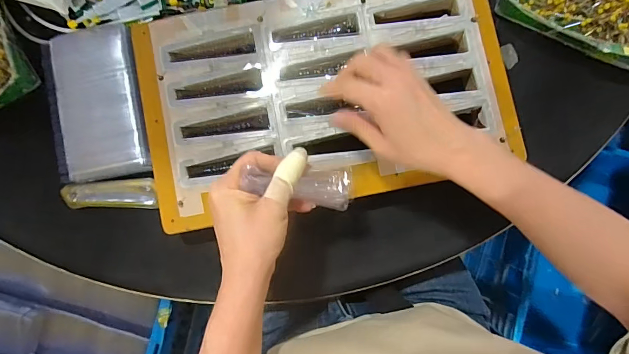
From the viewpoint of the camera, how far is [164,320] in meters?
0.577

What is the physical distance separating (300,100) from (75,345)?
0.577 m

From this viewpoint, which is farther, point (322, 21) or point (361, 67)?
point (322, 21)

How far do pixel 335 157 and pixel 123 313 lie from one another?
1.499 feet

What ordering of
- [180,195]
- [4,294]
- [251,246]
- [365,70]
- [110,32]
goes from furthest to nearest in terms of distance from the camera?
[4,294]
[110,32]
[180,195]
[365,70]
[251,246]

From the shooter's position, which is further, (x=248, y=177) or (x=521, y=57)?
(x=521, y=57)

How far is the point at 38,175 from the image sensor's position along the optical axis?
0.436m

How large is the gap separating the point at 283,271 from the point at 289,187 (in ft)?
0.506

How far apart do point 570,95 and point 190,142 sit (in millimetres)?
422

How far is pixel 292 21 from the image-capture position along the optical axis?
40.0 centimetres

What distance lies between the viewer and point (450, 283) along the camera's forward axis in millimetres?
484

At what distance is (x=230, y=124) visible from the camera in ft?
1.341

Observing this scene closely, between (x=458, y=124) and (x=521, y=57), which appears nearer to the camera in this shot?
(x=458, y=124)

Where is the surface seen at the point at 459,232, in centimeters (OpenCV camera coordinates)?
(16.8, 6.4, 42.6)

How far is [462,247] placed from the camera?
16.80 inches

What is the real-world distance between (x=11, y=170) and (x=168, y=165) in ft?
0.652

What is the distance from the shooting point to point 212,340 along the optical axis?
0.945 ft

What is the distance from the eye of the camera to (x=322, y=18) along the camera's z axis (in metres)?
0.400

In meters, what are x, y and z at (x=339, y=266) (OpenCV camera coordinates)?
(0.029, 0.100, 0.422)

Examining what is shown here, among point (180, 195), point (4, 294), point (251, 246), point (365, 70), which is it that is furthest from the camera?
point (4, 294)

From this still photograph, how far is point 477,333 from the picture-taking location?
1.033ft

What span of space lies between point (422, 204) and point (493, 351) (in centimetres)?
17.8

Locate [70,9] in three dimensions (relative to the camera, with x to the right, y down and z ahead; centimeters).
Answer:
(-28.0, -19.3, 43.3)
